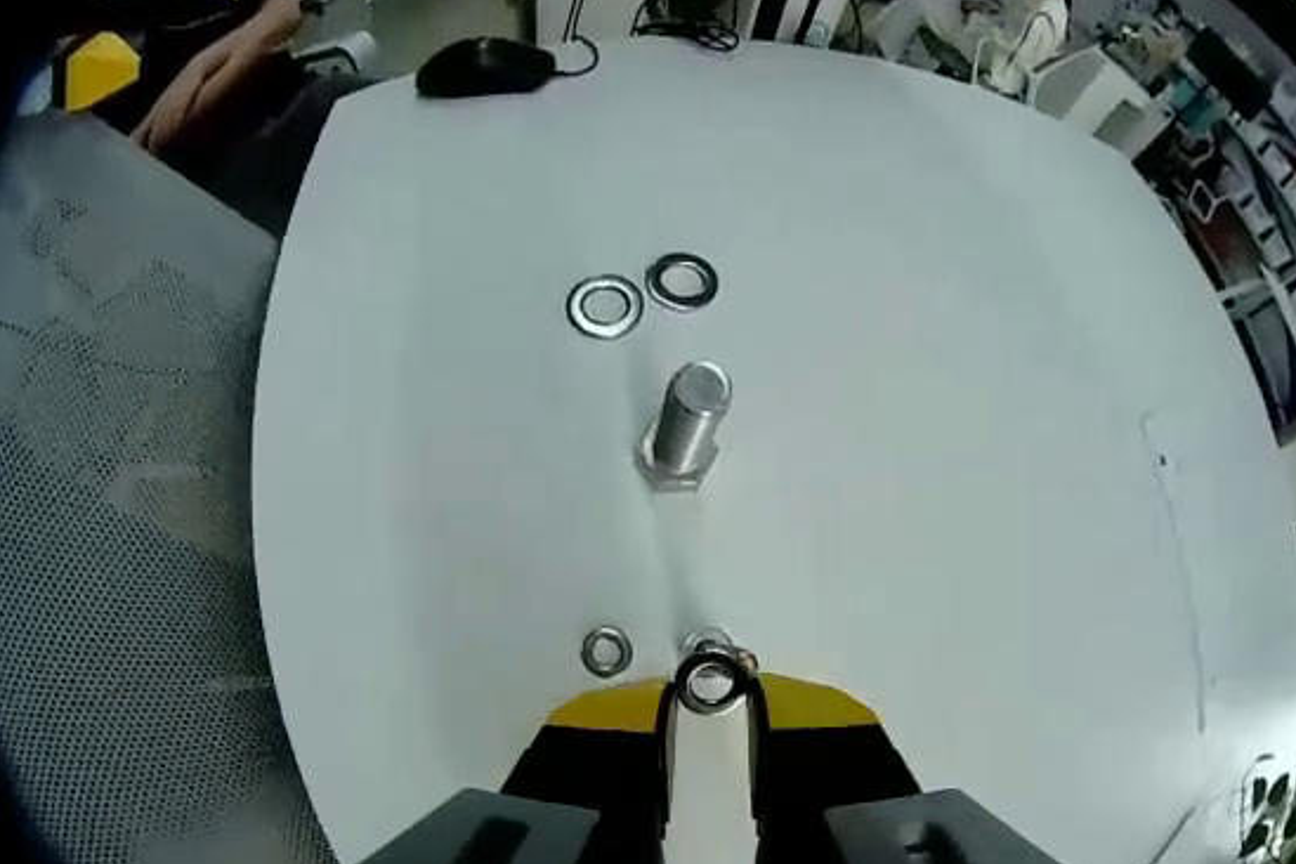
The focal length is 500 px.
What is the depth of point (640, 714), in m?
0.084
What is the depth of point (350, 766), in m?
0.137
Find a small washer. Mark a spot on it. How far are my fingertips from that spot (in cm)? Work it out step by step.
Where the fingertips would meet: pixel (729, 664), depth ≈ 12.8 cm
Small washer: pixel (603, 331), depth ≈ 21.6 cm
Ahead = object depth - fingertip depth = 21.6 - 12.8 = 8.8 cm
Right of the fingertips ≈ -4.9 cm
Down from the fingertips ≈ -11.3 cm
Distance = √(ahead² + right² + down²) = √(8.8² + (-4.9)² + (-11.3)²) = 15.1 cm
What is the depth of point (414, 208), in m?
0.226
